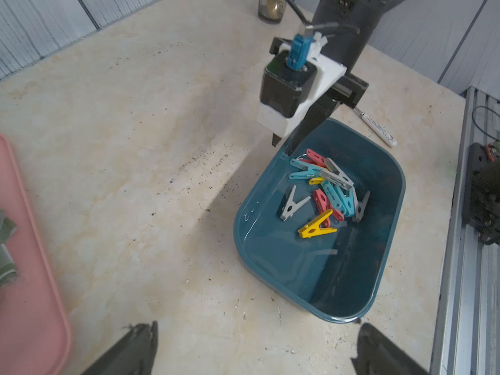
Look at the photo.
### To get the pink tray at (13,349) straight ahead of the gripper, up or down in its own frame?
down

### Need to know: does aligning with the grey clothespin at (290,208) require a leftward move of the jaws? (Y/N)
N

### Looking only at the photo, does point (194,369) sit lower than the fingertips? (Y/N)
Y

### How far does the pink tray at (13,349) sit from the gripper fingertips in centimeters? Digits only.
25.7

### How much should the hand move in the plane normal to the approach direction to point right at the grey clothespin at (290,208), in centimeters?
6.3 to the right; 5.6 down

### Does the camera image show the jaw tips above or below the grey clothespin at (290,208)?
below

